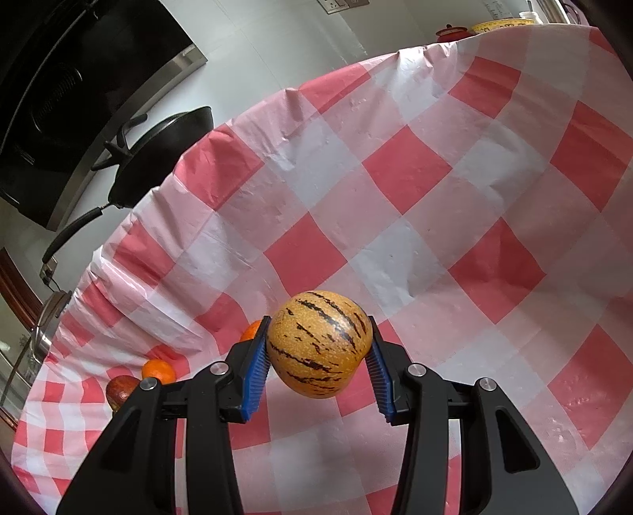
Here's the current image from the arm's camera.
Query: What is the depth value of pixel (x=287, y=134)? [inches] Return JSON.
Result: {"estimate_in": 6.4}
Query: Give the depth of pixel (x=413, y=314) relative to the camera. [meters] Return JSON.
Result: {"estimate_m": 0.163}
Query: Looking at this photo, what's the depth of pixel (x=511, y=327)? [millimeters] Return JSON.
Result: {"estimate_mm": 112}
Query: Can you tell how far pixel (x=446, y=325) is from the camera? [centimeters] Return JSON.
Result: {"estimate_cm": 14.2}
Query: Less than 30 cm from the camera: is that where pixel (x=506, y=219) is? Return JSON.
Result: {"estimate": true}
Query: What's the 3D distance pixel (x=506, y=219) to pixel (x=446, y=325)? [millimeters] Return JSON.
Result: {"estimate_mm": 85}
